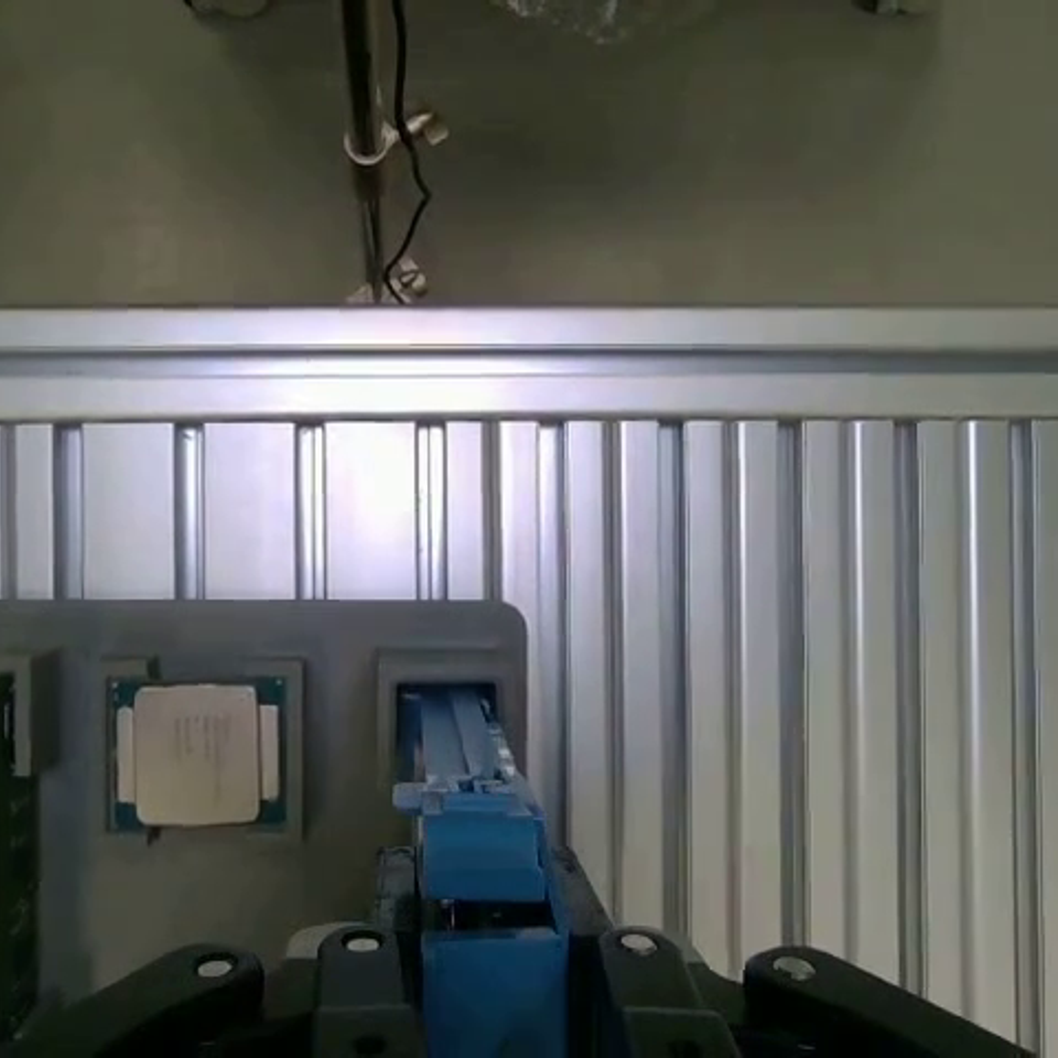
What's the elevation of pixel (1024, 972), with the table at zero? 0.0 cm.
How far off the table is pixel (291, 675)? 1.9 cm.
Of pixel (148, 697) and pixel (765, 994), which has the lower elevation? Pixel (148, 697).
